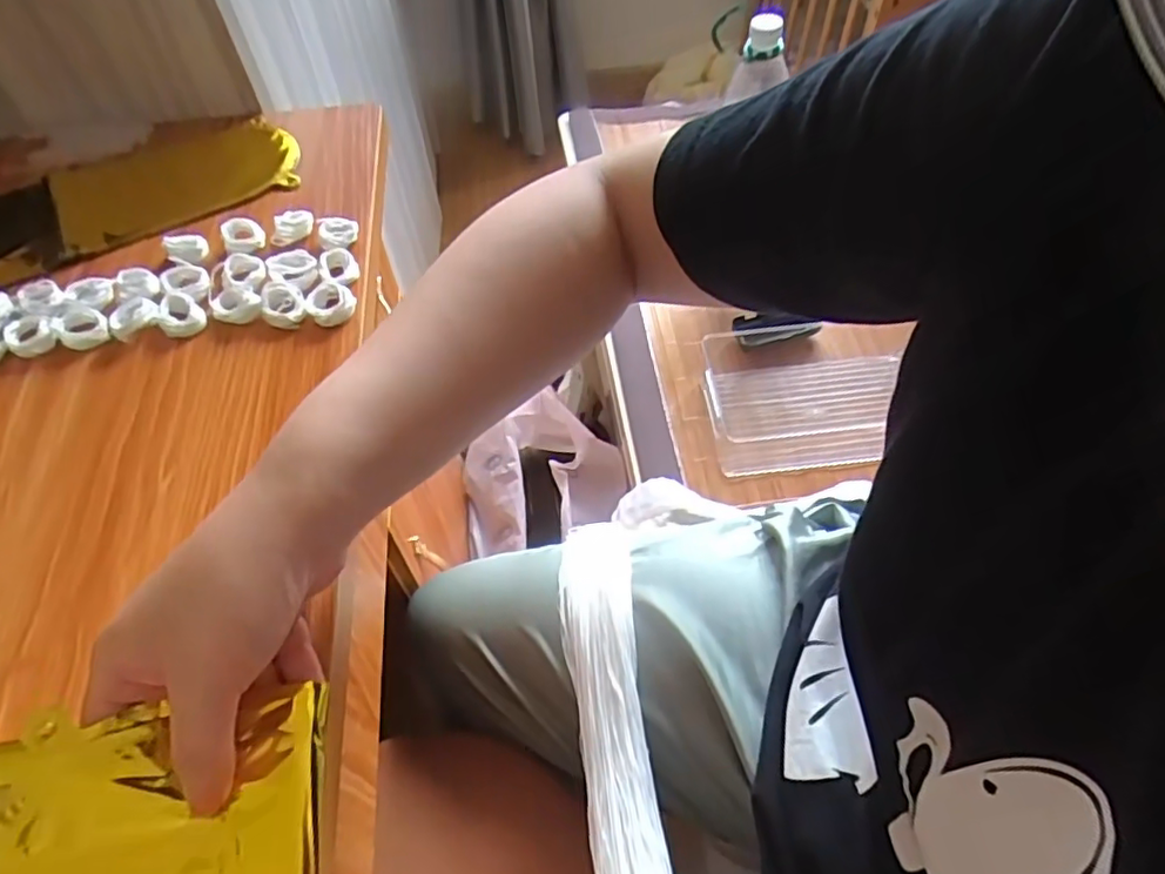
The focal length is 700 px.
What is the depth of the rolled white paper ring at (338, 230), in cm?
49.2
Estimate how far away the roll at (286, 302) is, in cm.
45.1
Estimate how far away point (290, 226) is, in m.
0.490
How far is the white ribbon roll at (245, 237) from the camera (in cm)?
49.1
